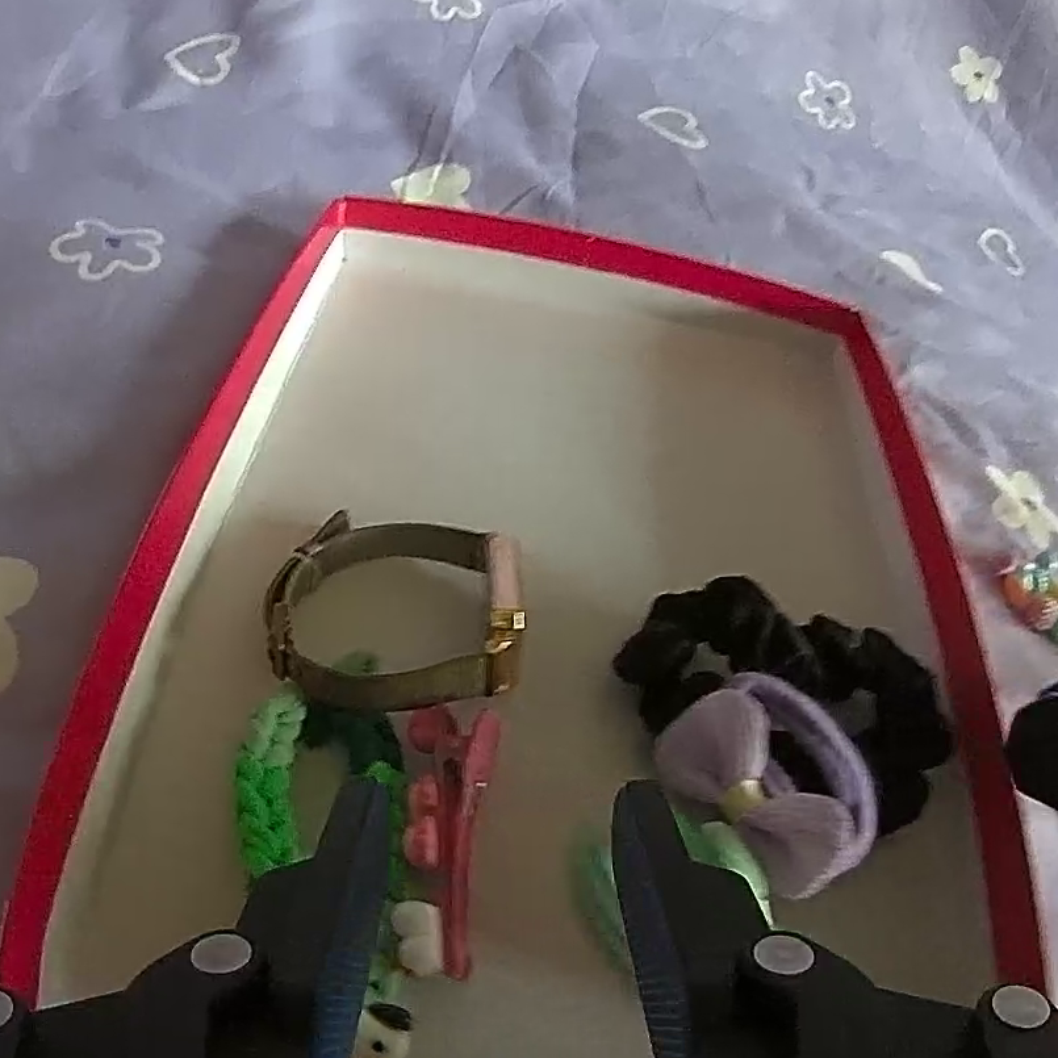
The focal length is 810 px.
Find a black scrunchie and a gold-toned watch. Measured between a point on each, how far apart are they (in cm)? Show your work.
Black scrunchie: at (833, 660), depth ≈ 19.4 cm
Gold-toned watch: at (337, 547), depth ≈ 20.0 cm
Difference across the image ≈ 12.9 cm
Depth difference = 20.0 − 19.4 = 0.6 cm
Distance = √(difference across the image² + depth difference²) = √(12.9² + 0.6²) = 12.9 cm
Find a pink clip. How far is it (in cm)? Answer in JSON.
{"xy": [446, 797], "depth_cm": 15.9}
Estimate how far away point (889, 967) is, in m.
0.16
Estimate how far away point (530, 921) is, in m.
0.16
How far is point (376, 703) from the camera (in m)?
0.17
